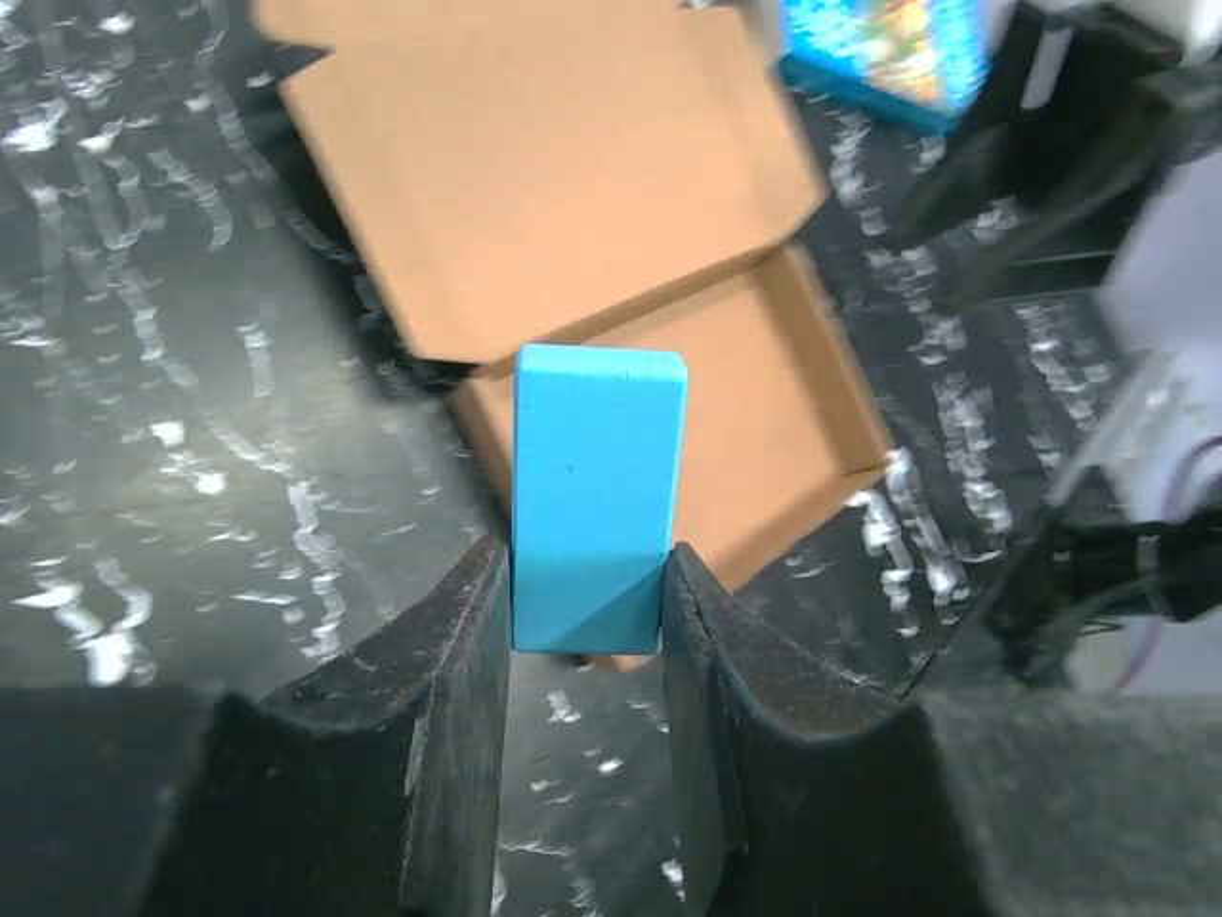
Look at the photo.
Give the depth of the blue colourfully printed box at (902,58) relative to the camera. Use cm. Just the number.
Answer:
49.9
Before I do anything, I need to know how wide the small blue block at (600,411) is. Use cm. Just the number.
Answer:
2.8
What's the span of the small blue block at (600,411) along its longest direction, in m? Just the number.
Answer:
0.058
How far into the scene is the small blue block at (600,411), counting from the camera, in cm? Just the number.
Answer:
12.5
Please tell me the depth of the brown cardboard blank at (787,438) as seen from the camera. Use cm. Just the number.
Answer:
40.9
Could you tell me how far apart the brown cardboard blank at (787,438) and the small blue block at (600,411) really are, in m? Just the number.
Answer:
0.302
